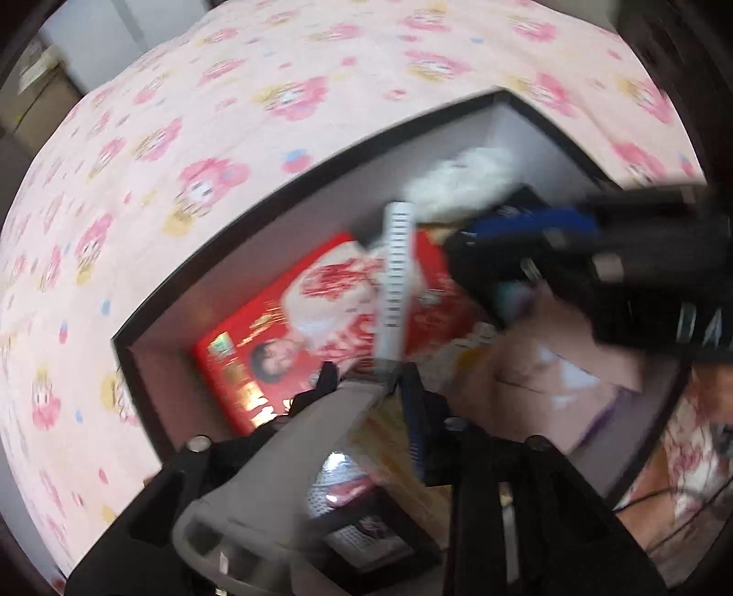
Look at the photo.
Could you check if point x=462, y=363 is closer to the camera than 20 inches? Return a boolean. True
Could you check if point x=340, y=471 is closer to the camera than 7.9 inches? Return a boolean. True
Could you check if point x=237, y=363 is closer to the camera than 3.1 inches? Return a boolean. False
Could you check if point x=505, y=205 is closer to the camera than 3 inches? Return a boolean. False
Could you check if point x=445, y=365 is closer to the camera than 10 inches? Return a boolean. True
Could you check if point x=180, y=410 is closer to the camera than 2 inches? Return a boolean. False
